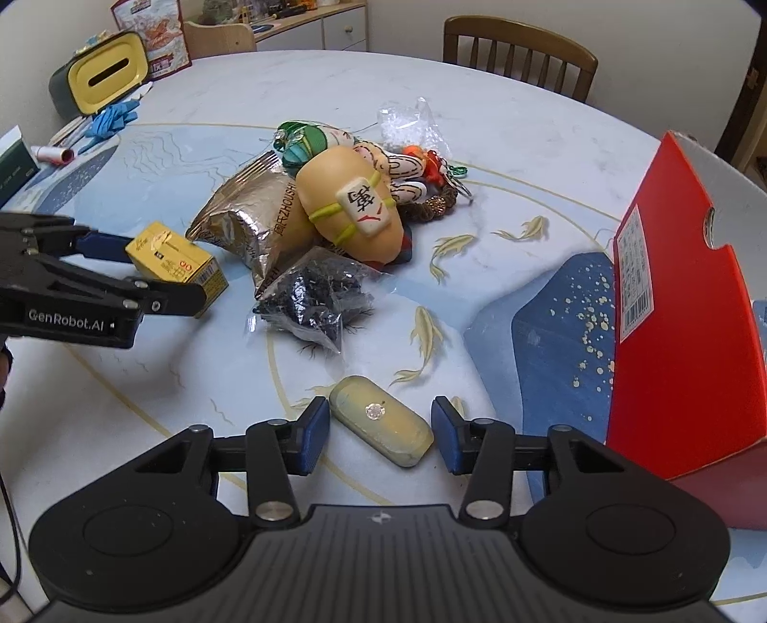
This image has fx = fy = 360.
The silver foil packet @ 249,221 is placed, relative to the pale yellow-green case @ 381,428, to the left in this shot.
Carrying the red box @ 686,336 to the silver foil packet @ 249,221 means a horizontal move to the left in the frame.
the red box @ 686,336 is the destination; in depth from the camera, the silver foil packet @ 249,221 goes closer
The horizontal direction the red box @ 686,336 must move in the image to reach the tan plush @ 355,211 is left.
